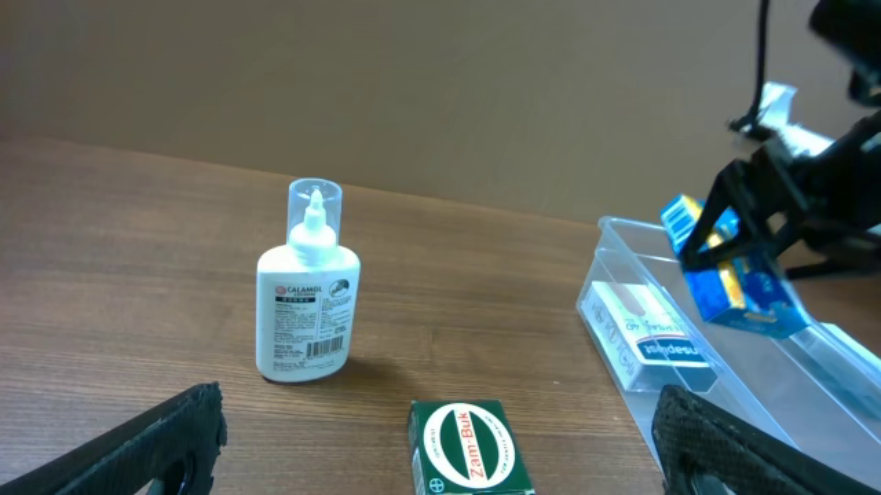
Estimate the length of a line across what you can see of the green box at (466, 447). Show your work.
Actual span ≈ 6.4 cm
Edges: (410, 447), (516, 447)
Span in pixels = 516 − 410 = 106 px
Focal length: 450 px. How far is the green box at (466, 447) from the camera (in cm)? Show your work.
Depth = focal length × actual span ÷ span in pixels = 450 × 6.4 ÷ 106 = 27.2 cm
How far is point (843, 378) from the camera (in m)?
0.315
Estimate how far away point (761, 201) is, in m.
0.300
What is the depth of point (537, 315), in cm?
44.4
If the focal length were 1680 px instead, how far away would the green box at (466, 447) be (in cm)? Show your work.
Depth = focal length × actual span ÷ span in pixels = 1680 × 6.4 ÷ 106 = 101.4 cm
